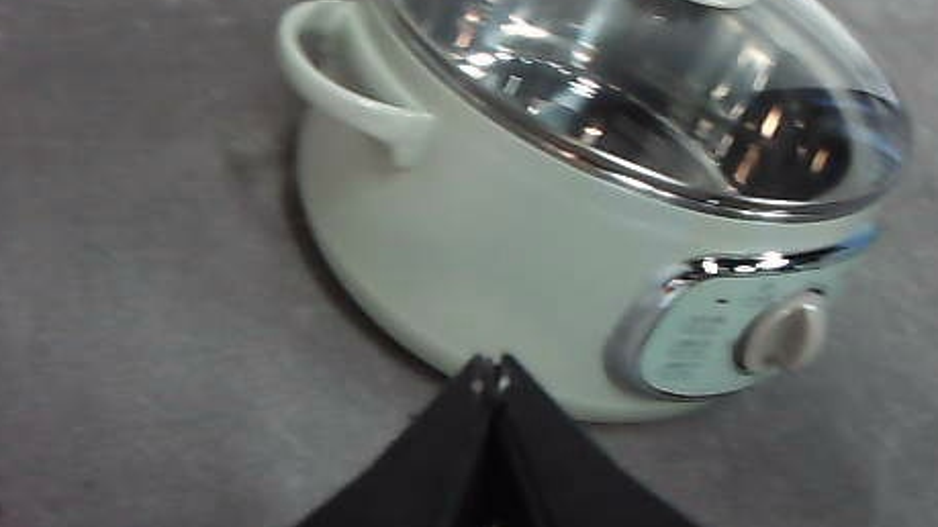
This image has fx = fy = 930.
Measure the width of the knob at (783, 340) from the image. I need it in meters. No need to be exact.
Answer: 0.04
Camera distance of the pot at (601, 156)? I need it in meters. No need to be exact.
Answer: 0.29
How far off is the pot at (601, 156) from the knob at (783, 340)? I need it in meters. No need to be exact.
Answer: 0.10
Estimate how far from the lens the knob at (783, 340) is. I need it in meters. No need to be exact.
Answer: 0.33
